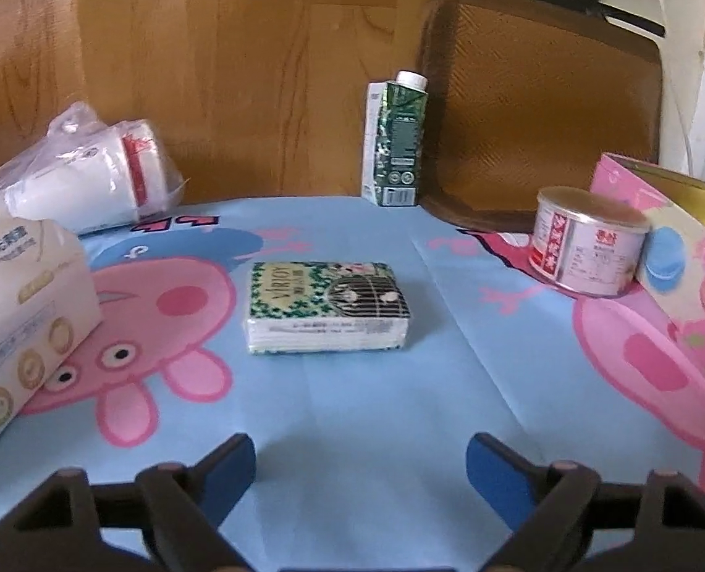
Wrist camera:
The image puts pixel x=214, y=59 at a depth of 15.9in.
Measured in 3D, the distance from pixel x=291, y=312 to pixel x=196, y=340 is 2.2in.
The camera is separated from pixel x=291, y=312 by 8.1in.
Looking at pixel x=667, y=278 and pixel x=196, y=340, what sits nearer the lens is pixel x=196, y=340.
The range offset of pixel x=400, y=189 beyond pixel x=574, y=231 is 6.3in.
